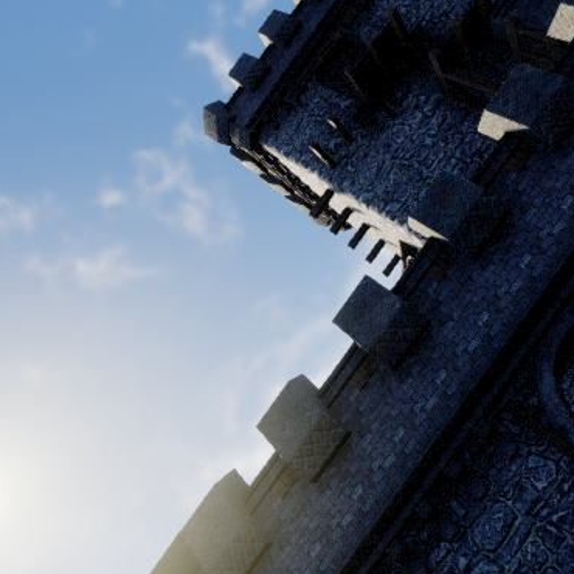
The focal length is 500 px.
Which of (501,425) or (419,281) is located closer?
(501,425)

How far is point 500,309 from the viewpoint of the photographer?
9.88m

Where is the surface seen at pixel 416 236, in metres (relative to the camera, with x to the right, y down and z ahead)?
(4.69, -1.82, 17.16)

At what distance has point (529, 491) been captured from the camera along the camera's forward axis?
913 cm

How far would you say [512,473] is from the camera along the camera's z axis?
30.7 ft

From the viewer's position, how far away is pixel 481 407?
31.6ft

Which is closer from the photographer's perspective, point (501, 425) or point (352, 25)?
point (501, 425)

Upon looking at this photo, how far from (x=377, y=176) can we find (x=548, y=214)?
9377mm

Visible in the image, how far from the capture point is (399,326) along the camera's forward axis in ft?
34.7

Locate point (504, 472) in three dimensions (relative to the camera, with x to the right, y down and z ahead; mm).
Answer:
(4332, 3638, 9455)

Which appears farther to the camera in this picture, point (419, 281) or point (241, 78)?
point (241, 78)

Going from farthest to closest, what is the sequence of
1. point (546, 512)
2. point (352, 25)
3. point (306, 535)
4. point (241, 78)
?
1. point (241, 78)
2. point (352, 25)
3. point (306, 535)
4. point (546, 512)

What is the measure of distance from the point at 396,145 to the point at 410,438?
39.7 feet

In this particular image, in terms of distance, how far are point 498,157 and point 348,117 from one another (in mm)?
10479

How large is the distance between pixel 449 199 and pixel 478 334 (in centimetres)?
304

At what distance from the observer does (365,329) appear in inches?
429

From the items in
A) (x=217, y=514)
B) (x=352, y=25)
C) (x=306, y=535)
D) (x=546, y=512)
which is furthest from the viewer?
(x=352, y=25)

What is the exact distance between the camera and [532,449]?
9.28 meters

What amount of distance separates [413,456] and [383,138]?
1290 centimetres

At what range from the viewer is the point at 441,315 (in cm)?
1054

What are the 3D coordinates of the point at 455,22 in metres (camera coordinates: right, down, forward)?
(5.69, -8.88, 15.76)

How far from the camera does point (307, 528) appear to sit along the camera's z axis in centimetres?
1091

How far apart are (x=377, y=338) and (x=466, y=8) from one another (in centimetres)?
1535
